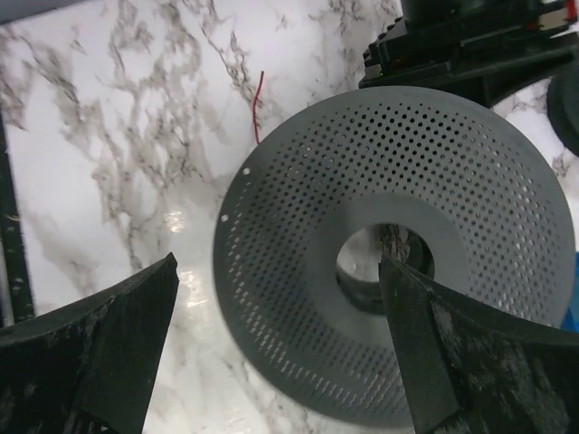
[request] Order the marble table at (109, 136) and the point at (64, 366) by distance to the camera: which is closest?
[reply] The point at (64, 366).
[request] Estimate the camera's range to the point at (86, 256). I need it in cm. No need to be exact.
[reply] 30 cm.
[request] Distance of the point at (261, 202) from the lens? I need it in cm. No need to be exact.
[reply] 18 cm.
[request] Estimate the distance between the camera and the point at (143, 29). I need it in cm. No need to be exact.
[reply] 34 cm.
